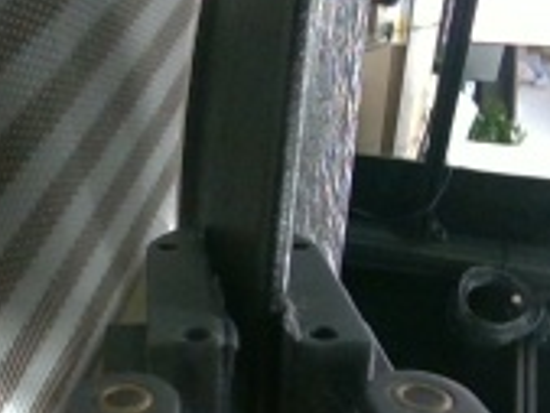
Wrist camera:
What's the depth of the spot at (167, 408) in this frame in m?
0.07 m
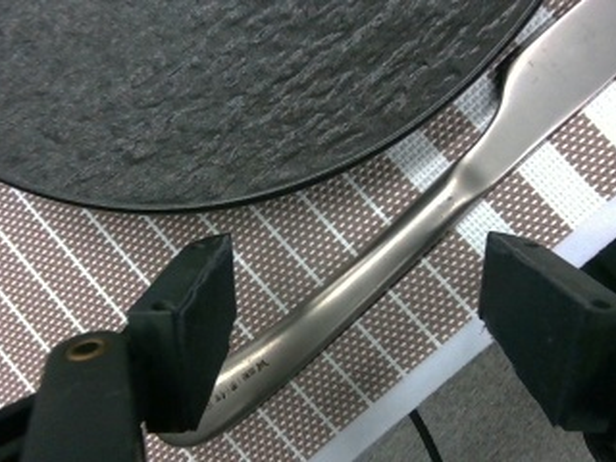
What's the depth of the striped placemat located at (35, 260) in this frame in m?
0.13 m
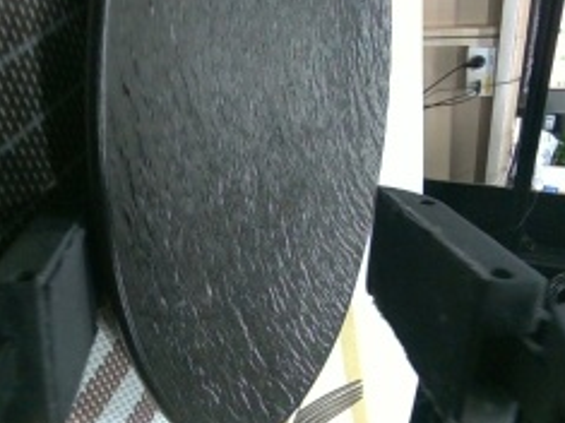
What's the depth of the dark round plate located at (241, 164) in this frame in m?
0.15 m
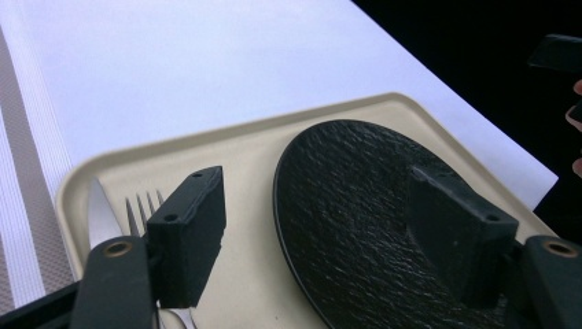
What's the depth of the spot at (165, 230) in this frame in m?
0.07 m
